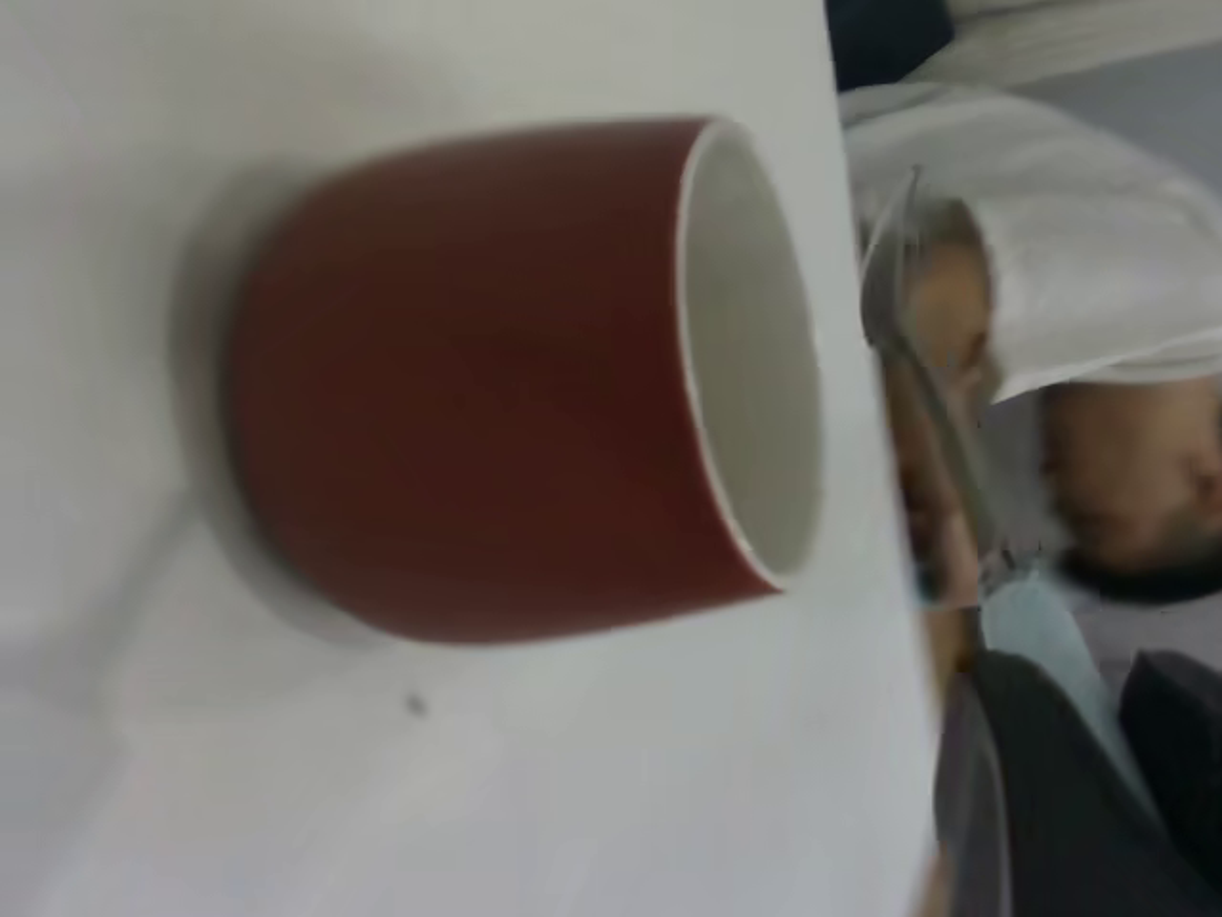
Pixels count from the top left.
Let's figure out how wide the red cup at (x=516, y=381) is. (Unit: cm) 11.0 cm
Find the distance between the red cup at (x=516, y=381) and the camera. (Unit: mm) 171 mm
